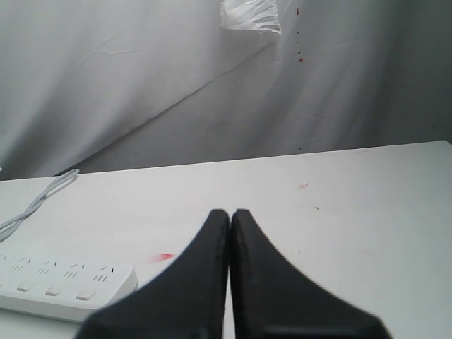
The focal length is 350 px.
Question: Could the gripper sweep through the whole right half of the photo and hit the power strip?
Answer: No

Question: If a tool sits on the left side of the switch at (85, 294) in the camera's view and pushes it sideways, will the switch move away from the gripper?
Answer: No

